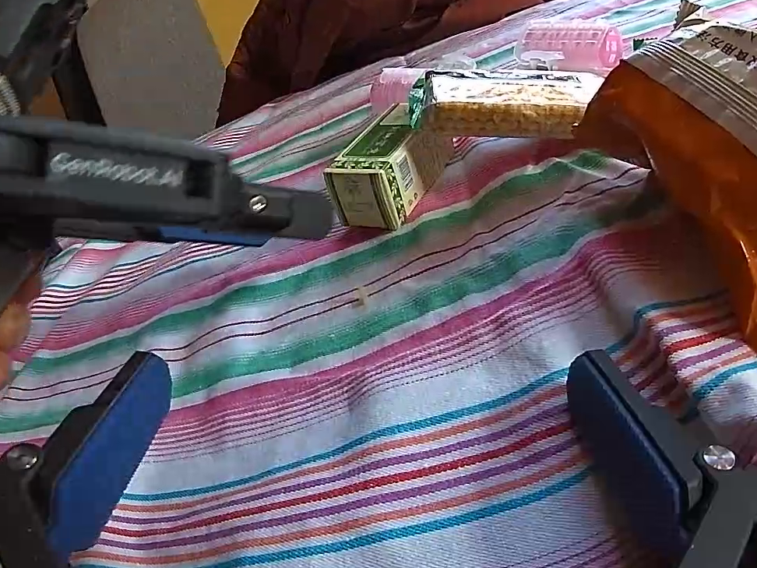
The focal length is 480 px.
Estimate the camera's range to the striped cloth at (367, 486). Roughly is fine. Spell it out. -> Eleven centimetres
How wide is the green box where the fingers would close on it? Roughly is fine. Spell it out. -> Five centimetres
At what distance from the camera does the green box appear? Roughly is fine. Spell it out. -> Nineteen centimetres
